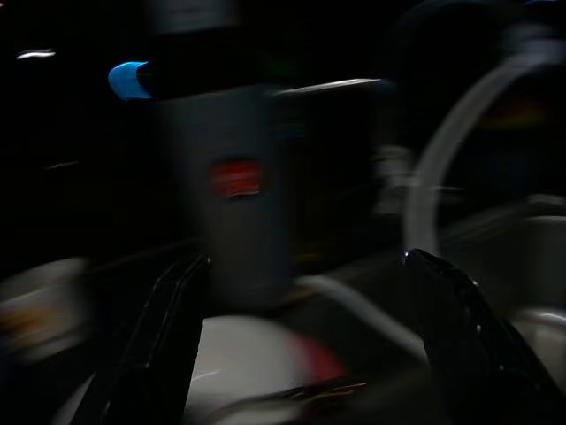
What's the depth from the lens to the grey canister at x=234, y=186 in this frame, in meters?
Approximately 0.363 meters.

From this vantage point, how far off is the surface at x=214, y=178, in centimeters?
Approximately 35.6 centimeters.

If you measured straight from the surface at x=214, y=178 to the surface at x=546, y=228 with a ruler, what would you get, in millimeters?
Approximately 494 millimeters.

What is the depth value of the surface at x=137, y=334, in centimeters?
Approximately 6.9 centimeters.

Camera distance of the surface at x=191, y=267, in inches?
Approximately 3.7 inches.

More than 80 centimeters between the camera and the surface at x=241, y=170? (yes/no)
No.

